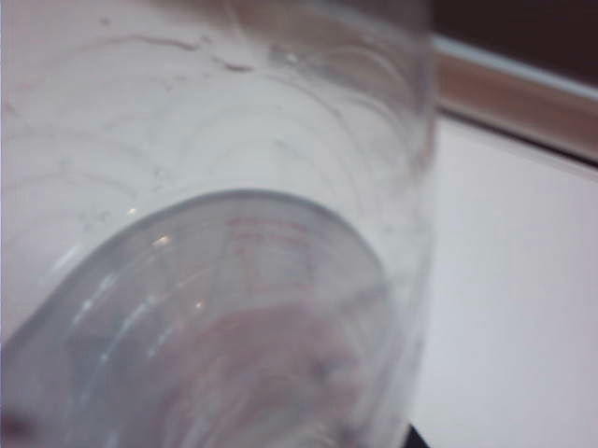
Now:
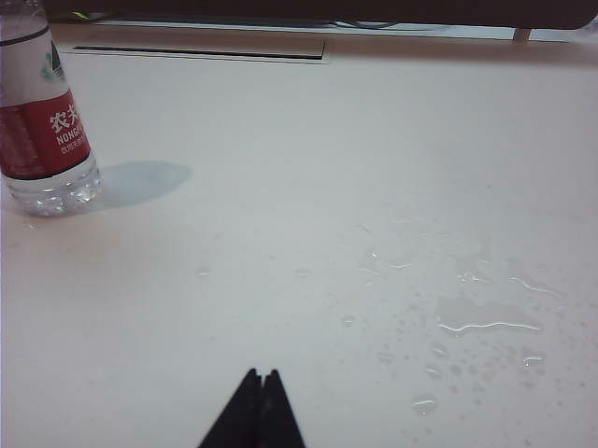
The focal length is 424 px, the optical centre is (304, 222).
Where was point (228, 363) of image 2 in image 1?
out of view
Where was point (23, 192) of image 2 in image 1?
out of view
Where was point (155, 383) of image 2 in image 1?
out of view
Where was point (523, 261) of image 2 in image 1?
out of view
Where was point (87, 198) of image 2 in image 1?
out of view
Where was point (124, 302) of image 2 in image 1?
out of view
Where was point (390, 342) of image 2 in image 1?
out of view
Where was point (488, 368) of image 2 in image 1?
out of view
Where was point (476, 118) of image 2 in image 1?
out of view
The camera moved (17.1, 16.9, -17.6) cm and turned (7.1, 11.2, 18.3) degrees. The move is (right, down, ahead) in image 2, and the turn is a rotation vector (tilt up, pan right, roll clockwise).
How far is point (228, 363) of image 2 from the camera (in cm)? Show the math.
Match in image 1: out of view, so can't triangulate
Depth by eye: about 23.0 cm
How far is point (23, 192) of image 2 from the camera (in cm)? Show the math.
Match in image 1: out of view, so can't triangulate
Depth by eye: about 31.0 cm
